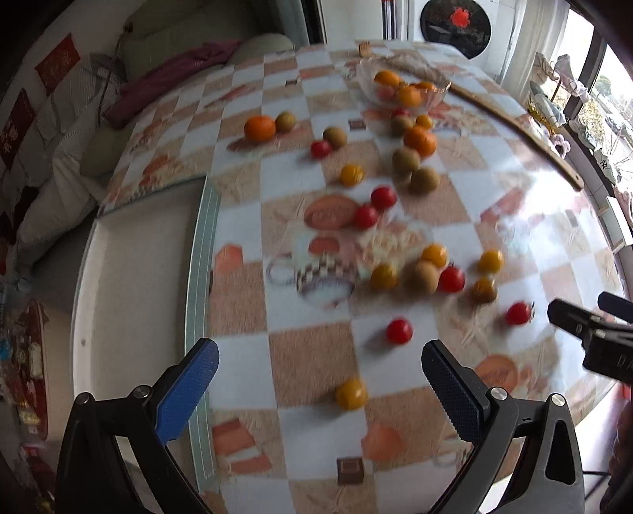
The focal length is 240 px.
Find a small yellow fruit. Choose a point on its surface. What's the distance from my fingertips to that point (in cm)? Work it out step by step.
Where the fingertips would meet: pixel (318, 333), depth ≈ 13.1 cm
Small yellow fruit: pixel (352, 174), depth ≈ 25.0 cm
Ahead = object depth - fingertip depth = 25.0 - 13.1 = 11.9 cm
Right of the fingertips ≈ 3.7 cm
Down from the fingertips ≈ -13.9 cm
Distance = √(ahead² + right² + down²) = √(11.9² + 3.7² + (-13.9)²) = 18.7 cm
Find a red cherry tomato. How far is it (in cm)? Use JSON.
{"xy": [398, 331], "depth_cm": 18.7}
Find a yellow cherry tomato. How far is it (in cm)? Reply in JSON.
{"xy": [436, 254], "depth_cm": 20.5}
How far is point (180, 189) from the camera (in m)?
0.273
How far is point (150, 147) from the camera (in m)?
0.365
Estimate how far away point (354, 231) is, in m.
0.239
